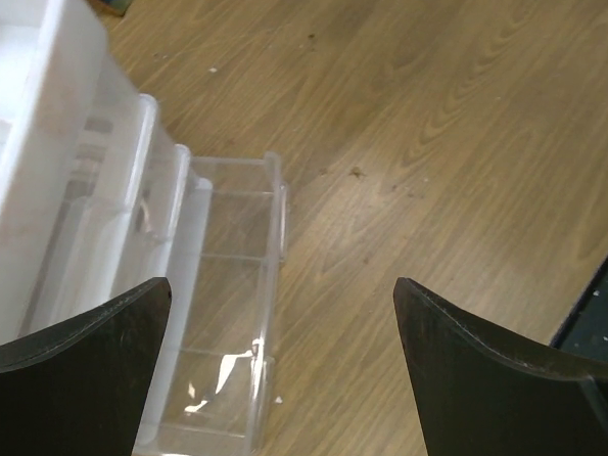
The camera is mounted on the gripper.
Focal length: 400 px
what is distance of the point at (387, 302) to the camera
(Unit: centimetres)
34.3 cm

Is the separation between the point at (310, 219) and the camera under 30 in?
yes

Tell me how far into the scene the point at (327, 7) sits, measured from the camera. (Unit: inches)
17.1 in

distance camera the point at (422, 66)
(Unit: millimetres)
408 mm

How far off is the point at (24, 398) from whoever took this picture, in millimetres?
70 mm

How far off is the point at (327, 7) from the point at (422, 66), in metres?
0.124 m

